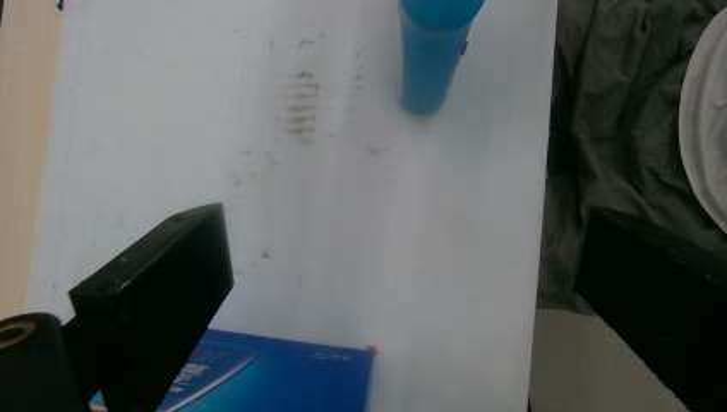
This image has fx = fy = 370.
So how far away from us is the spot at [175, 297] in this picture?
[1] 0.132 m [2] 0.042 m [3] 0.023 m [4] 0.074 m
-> [4]
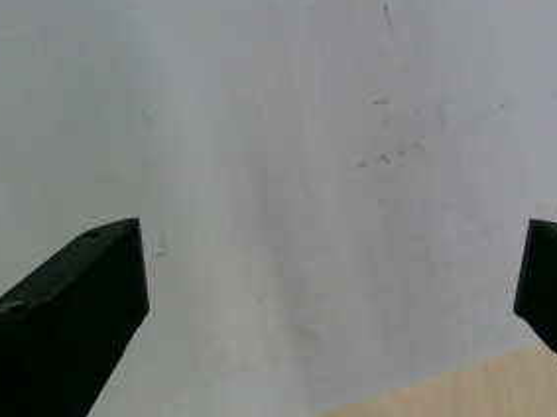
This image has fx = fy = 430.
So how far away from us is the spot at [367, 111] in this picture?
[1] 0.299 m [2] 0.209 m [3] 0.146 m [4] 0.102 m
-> [2]
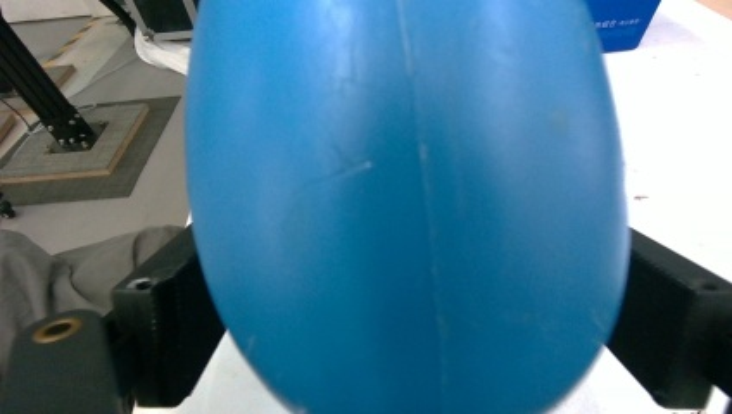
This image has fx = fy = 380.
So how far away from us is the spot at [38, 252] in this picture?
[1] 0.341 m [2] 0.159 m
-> [1]
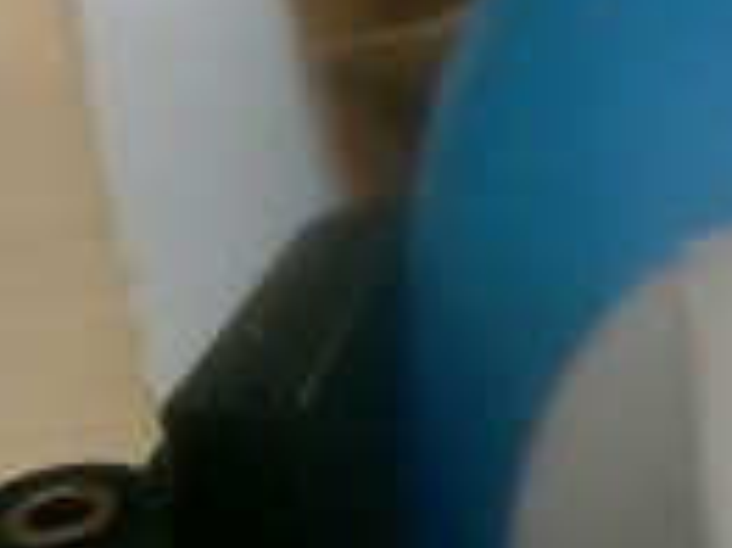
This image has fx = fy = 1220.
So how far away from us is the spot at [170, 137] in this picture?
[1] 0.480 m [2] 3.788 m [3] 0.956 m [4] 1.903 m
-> [1]
